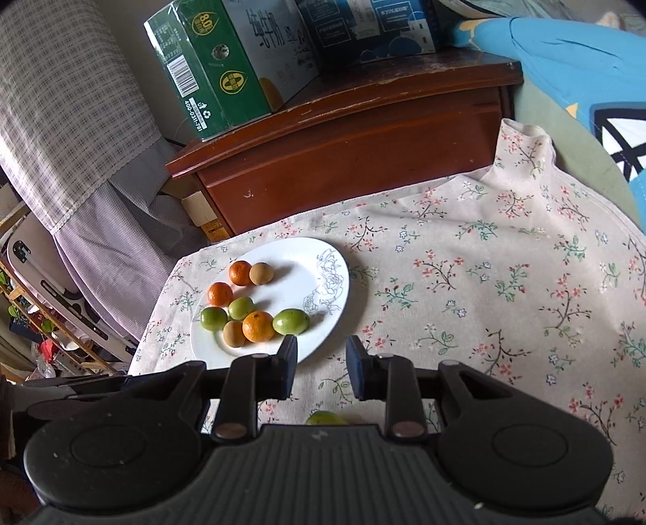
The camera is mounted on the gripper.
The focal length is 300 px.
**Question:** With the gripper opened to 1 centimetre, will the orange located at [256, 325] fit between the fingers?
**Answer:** Nope

